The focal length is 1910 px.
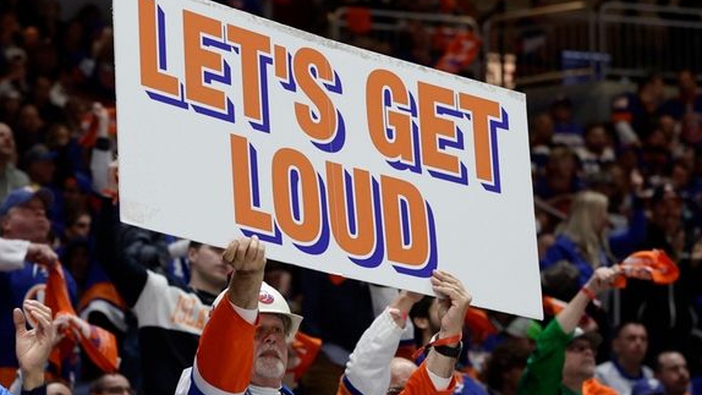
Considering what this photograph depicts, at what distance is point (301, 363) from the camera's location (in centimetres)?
788

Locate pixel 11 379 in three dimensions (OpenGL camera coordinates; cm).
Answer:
(-138, -74, -779)

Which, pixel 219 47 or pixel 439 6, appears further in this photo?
pixel 439 6

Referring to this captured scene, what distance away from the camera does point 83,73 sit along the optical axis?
47.9ft

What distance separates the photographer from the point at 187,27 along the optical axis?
16.5ft

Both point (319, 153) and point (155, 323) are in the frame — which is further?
point (155, 323)

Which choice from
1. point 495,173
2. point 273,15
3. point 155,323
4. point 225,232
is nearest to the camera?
point 225,232

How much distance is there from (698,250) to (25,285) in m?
6.11

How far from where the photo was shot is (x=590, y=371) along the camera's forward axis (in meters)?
8.22

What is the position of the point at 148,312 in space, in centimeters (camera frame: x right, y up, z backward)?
(-82, -47, -779)

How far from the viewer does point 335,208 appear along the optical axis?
5219 mm

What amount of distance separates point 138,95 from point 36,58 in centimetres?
984

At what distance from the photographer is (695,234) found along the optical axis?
1296 centimetres

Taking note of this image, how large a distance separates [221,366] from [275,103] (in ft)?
2.52

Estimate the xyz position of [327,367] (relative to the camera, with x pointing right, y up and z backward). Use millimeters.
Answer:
(-109, -774, -8712)

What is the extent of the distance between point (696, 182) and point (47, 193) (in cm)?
936

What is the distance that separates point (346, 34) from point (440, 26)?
1.27 meters

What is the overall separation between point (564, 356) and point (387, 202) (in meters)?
2.68

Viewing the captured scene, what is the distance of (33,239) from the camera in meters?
8.00

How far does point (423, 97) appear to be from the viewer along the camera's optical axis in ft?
18.4

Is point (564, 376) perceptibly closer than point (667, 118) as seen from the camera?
Yes

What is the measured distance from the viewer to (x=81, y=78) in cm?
1452

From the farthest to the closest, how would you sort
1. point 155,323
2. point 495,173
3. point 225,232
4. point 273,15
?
point 273,15
point 155,323
point 495,173
point 225,232
